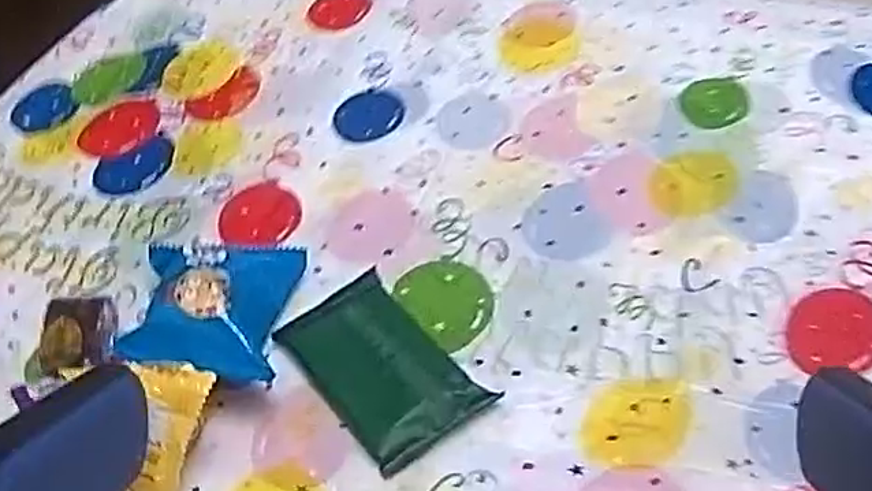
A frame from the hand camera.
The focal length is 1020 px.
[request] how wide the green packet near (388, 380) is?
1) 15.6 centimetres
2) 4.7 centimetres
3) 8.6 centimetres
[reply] 2) 4.7 centimetres
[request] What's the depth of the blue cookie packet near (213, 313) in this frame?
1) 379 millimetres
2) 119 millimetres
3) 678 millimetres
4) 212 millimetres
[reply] 1) 379 millimetres
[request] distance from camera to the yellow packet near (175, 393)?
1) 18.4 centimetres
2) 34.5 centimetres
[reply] 2) 34.5 centimetres
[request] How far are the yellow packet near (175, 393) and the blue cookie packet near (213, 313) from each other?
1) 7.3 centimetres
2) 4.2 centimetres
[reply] 2) 4.2 centimetres
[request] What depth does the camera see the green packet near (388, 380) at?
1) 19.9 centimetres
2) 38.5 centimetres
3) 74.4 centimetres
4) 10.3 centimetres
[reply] 2) 38.5 centimetres
